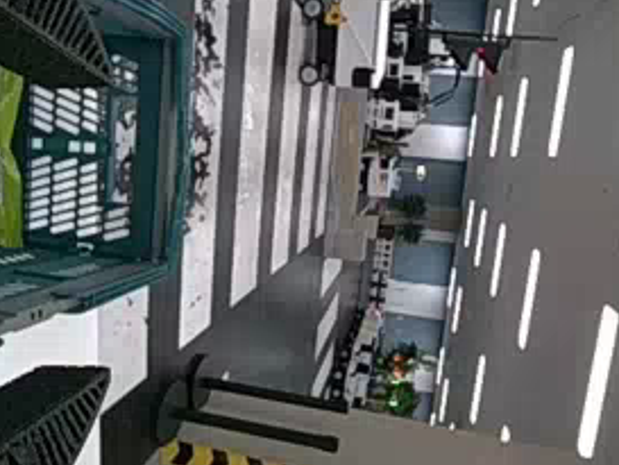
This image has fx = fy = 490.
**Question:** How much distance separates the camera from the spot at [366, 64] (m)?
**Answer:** 4.13 meters

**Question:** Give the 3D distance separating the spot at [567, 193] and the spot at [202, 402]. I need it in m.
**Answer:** 4.30 meters

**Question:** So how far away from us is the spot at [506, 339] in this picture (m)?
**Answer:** 6.98 meters

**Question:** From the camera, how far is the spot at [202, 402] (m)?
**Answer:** 2.88 meters

